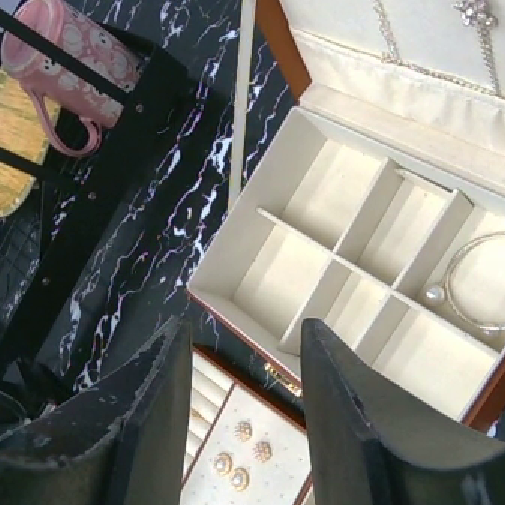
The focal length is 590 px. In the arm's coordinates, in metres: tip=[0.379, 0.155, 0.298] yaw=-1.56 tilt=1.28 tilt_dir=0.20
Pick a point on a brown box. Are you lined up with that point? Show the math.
Brown box: at (447, 126)
Going straight down, the gripper lands at: (486, 410)
Gap right in the picture ≈ 0.015 m (measured in the arm's xy plane; from this camera angle, the point appears left of the landing spot)
Gap up in the picture ≈ 0.166 m
Picture right, in the arm's axes = (cos(yaw), sin(yaw)) = (cos(-1.56), sin(-1.56)) = (0.011, -1.000)
Picture up, in the arm's axes = (-sin(yaw), cos(yaw)) = (1.000, 0.011)
Move = gap right × picture right + gap up × picture up = 0.015 × (0.011, -1.000) + 0.166 × (1.000, 0.011) = (0.166, -0.013) m
Target = tip + move = (0.379, 0.155) + (0.166, -0.013) = (0.545, 0.142) m
Length of the move = √(0.166² + (-0.013)²) = 0.167 m
Lined up (within 0.02 m)? 0.167 ≥ 0.02, so no
